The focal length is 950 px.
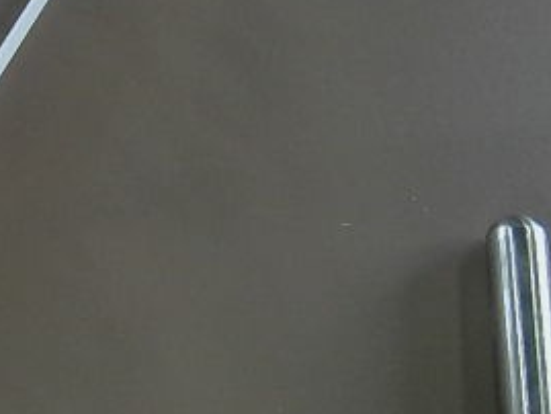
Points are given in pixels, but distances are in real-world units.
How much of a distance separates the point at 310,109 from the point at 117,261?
11.0cm

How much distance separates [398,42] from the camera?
17.74 inches

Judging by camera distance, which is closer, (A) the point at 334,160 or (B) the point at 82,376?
(B) the point at 82,376

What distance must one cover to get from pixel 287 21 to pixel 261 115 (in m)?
0.048

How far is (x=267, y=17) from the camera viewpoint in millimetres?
448

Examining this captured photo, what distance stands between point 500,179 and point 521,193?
10 mm

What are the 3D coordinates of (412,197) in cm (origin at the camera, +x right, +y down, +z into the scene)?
(5.8, -0.4, 42.8)

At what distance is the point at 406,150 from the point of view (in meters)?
0.435

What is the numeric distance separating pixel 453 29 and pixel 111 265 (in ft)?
0.619

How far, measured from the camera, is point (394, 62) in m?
0.447

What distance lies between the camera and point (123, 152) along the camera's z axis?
420 mm

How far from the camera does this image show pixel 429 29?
0.454m

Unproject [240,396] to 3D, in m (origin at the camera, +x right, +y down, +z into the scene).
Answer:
(-0.014, 0.078, 0.392)

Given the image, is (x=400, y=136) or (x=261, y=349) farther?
(x=400, y=136)

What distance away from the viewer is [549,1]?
46.5cm

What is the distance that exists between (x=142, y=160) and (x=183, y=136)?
0.84 inches

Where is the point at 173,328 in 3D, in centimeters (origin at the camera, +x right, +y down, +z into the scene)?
(-4.3, 5.1, 39.8)

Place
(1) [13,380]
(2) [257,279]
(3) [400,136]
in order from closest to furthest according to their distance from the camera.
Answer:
(1) [13,380] < (2) [257,279] < (3) [400,136]

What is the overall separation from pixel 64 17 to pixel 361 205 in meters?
0.160

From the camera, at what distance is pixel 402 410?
398 millimetres

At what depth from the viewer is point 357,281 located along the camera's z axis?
0.413 metres

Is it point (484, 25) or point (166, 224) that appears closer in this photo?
point (166, 224)

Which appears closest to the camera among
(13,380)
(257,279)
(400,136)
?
(13,380)
